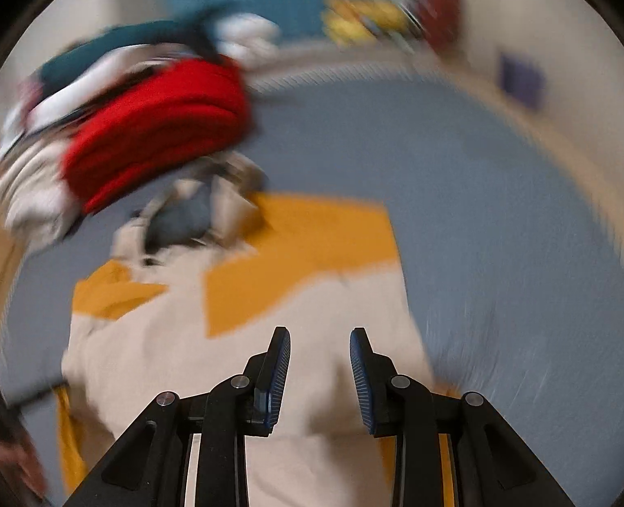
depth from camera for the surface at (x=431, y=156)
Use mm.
418 millimetres.

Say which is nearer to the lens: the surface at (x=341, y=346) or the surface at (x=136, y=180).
The surface at (x=341, y=346).

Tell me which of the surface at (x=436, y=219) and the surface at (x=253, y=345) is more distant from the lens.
The surface at (x=436, y=219).

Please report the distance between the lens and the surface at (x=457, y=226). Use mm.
310 millimetres.

